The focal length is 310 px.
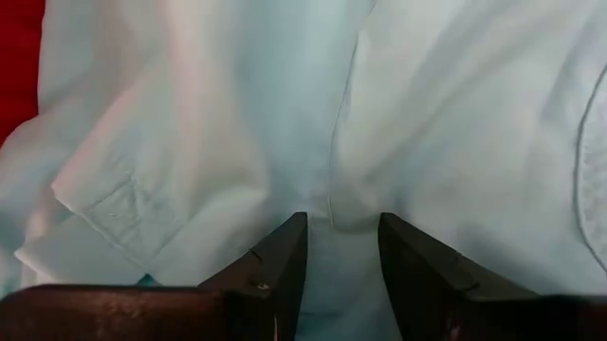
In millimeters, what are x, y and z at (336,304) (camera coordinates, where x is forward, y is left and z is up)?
(116, -11, -50)

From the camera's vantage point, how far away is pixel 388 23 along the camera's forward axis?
111 mm

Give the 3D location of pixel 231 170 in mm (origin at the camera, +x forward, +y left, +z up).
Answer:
(118, 28, 1)

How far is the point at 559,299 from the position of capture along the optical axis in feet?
0.12

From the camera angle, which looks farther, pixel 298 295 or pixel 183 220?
pixel 183 220

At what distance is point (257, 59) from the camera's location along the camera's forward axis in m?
0.12

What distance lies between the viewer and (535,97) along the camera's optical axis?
10.5 cm

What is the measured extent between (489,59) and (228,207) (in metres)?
0.11

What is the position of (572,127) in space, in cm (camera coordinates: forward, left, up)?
(10.2, -8.9, 1.6)

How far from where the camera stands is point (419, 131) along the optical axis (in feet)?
0.36

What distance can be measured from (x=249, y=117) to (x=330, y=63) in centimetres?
3.7

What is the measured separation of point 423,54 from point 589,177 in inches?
2.70

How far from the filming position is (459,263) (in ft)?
0.22

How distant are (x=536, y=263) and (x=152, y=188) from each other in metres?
0.14

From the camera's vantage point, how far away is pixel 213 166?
0.389 feet

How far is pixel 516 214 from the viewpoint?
0.10 meters

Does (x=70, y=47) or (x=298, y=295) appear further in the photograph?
(x=70, y=47)

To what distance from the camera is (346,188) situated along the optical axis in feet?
0.37

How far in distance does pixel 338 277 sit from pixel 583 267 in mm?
81
